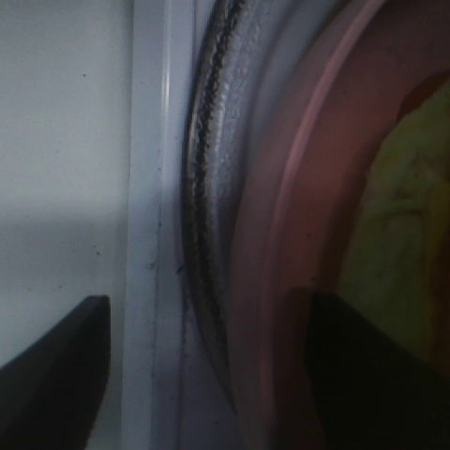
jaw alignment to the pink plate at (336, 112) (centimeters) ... 3.9 right, 4.8 up
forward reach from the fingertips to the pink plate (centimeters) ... 4.1
